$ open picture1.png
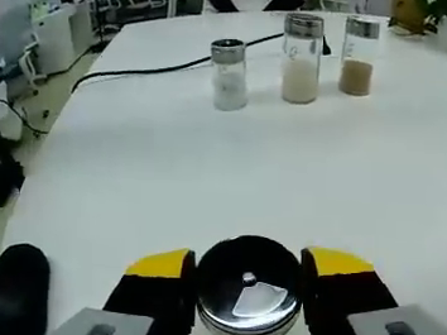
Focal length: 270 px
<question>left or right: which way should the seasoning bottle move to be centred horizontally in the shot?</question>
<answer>left</answer>
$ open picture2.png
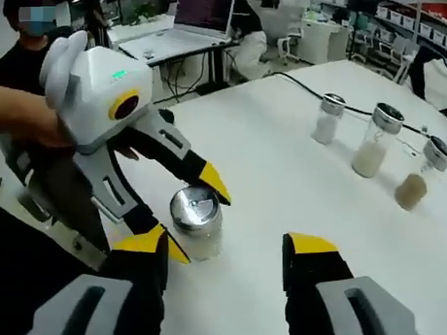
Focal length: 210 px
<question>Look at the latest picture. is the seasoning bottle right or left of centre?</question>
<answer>right</answer>
